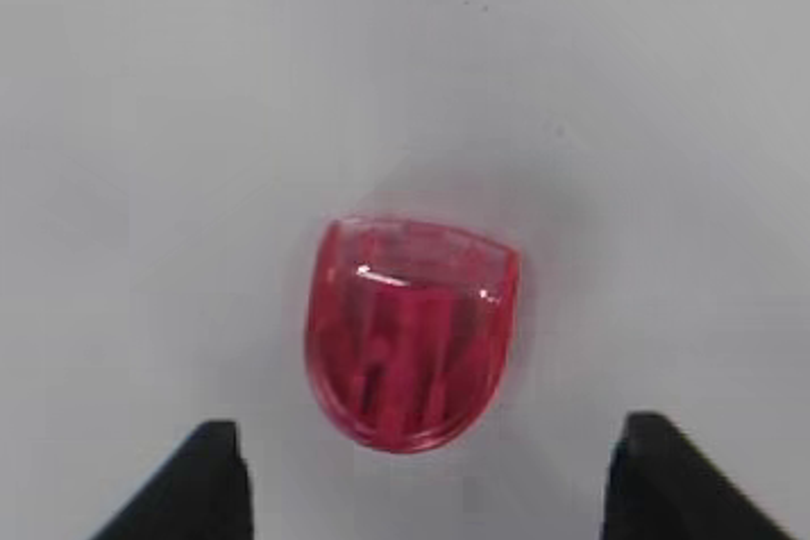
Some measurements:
The red pencil sharpener is approximately 1.5 inches in width.
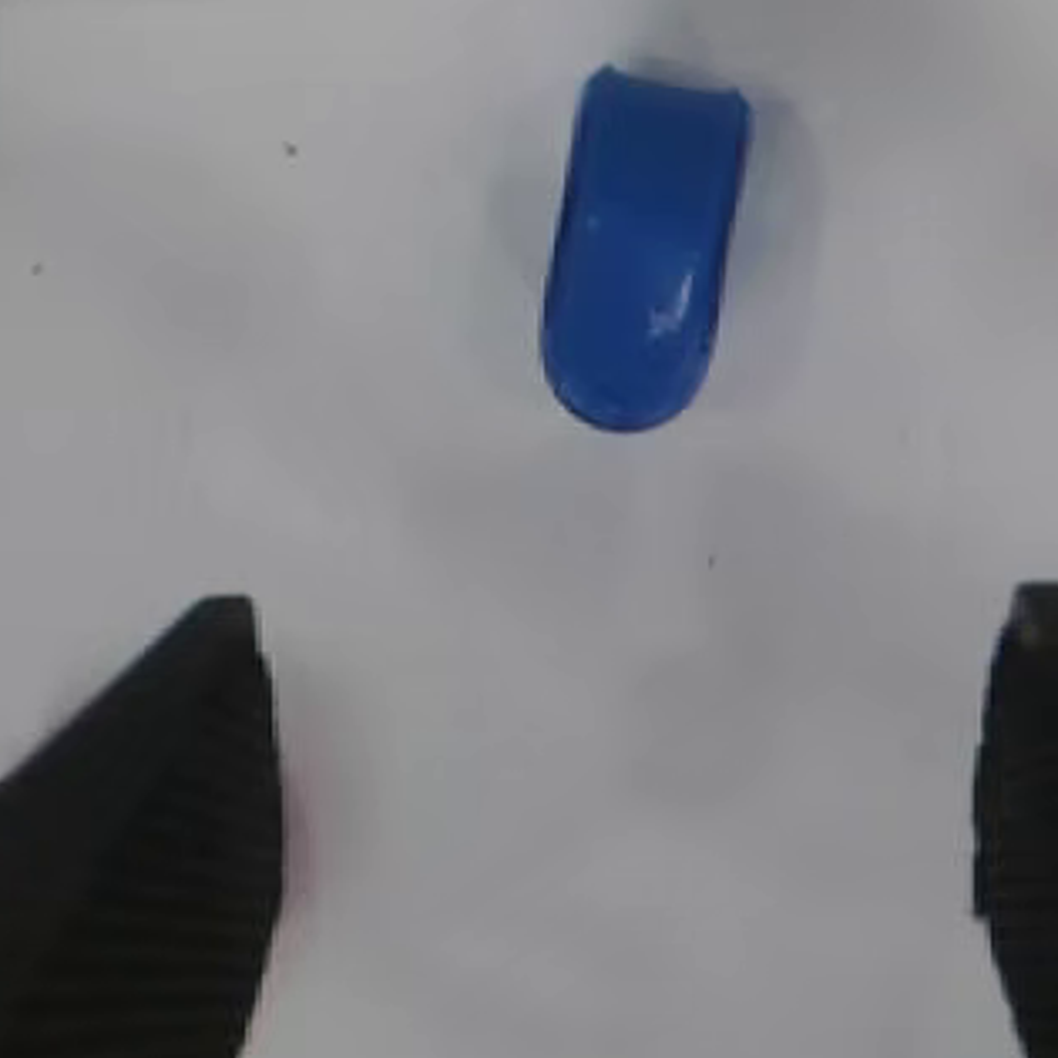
The blue pencil sharpener is approximately 0.7 inches in width.
